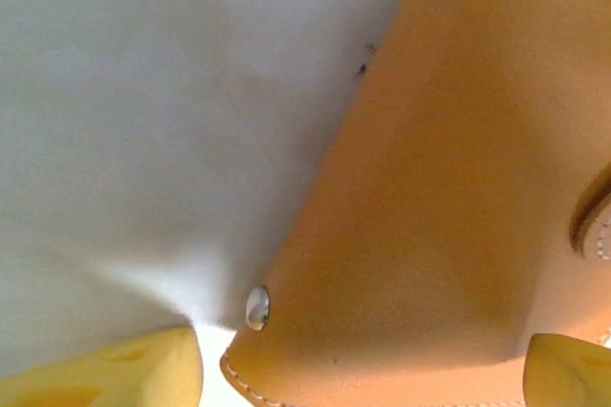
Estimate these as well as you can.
Should the hand be moved left or right to match up with the notebook at (526, 99)?

Right

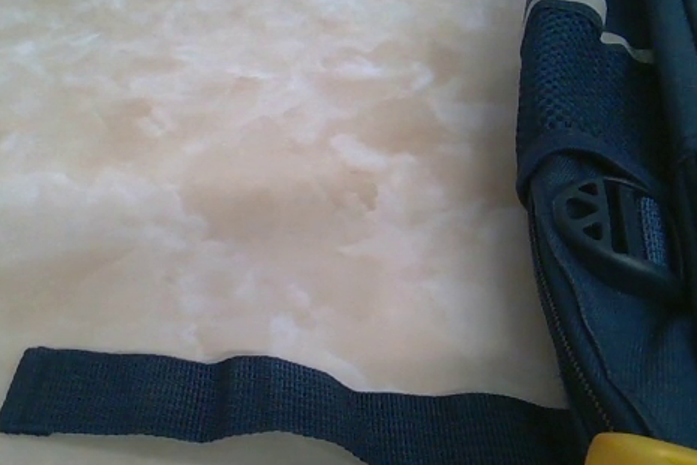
Should the hand be moved left or right to match up with the dark plastic buckle at (609, 234)?

Right

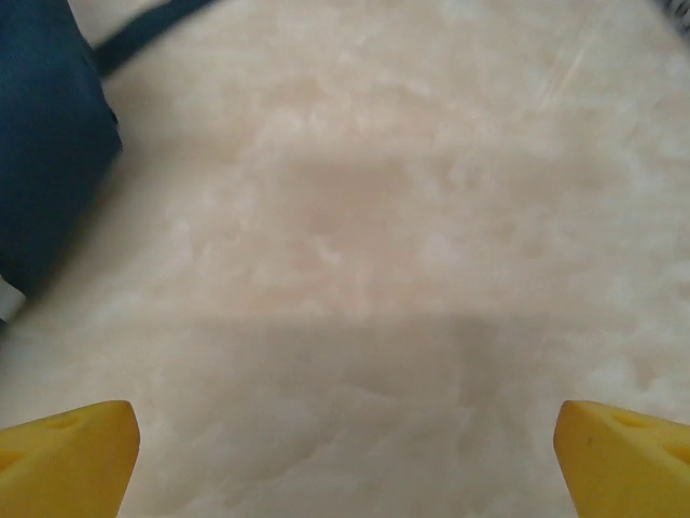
Should the hand be moved left or right to match up with the backpack at (49, 140)?

Left

